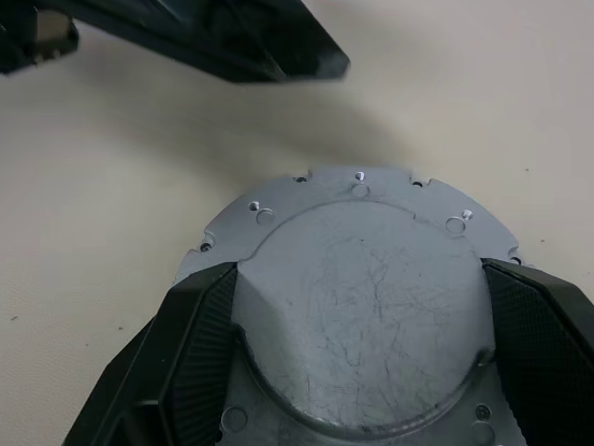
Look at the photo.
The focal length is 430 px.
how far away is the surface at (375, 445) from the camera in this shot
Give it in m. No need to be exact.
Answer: 0.08
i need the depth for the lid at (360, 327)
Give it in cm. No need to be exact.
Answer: 9
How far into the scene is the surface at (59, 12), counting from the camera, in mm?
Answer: 104
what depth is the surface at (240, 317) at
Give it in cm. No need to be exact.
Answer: 9
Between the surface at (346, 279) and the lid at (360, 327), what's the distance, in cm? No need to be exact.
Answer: 1
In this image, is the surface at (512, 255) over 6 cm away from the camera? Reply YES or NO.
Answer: YES
